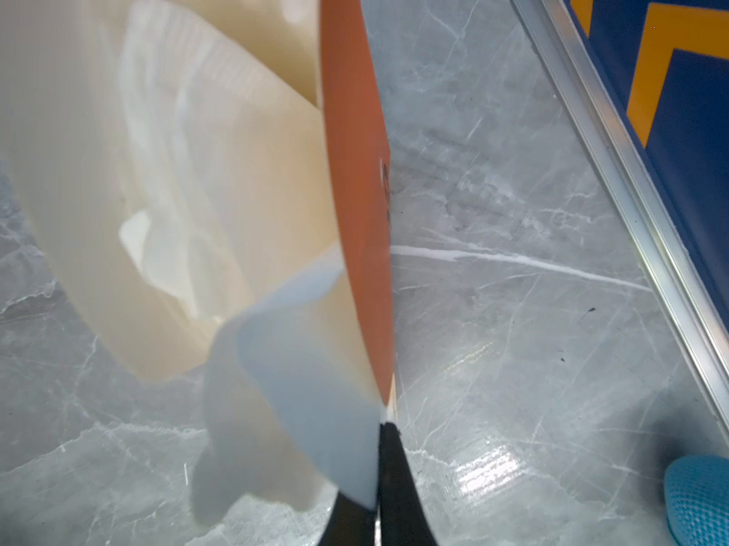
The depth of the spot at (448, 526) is 17.5 cm.
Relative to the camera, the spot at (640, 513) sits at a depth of 16.8 cm.
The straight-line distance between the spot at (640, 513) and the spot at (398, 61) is 27.5 cm.
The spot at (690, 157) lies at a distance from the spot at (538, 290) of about 13.3 cm.
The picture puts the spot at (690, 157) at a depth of 17.8 cm.
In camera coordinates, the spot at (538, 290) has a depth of 16.7 cm.
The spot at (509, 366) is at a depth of 17.0 cm.
